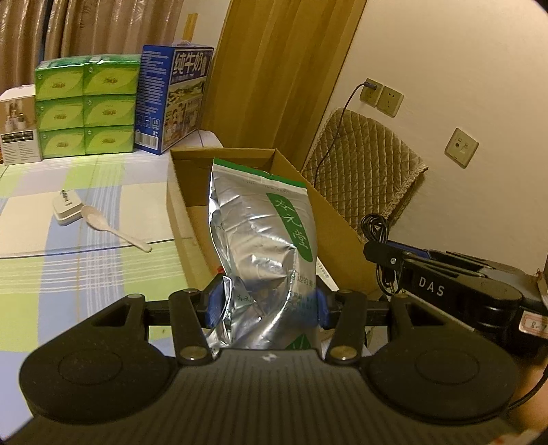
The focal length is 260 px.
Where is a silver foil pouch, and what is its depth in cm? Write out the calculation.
Pixel: (261, 218)
Edges: (218, 255), (316, 253)
Size in the image = √((316 − 218)² + (255 − 253)²) = 98 px
Physical size ≈ 5.5 cm
Depth = focal length × physical size ÷ size in the image = 260 × 5.5 ÷ 98 = 14.6 cm
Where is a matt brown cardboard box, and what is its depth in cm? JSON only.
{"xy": [189, 170], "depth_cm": 44.0}
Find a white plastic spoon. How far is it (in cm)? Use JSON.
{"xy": [92, 215], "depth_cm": 38.1}
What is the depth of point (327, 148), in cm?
91.9
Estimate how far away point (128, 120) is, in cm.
52.4
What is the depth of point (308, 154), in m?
1.110
